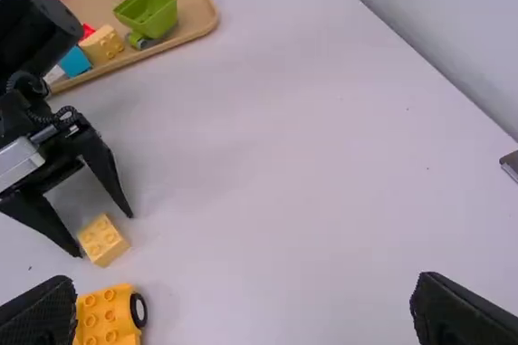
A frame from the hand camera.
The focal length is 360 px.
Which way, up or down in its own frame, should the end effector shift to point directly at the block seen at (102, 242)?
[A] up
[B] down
[B] down
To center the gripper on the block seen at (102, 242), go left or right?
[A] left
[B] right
[A] left
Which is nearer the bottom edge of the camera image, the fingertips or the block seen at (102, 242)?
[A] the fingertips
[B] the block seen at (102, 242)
[A] the fingertips
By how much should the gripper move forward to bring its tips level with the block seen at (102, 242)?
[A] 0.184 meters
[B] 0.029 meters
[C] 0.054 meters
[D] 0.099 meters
[A] 0.184 meters
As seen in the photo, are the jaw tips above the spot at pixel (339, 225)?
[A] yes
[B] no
[B] no
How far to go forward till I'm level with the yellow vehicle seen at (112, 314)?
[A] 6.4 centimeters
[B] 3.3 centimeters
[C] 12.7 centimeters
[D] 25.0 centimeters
[C] 12.7 centimeters
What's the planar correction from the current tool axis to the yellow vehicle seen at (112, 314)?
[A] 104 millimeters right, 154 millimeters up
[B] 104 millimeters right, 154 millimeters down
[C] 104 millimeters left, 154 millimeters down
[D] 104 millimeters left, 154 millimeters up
[C] 104 millimeters left, 154 millimeters down
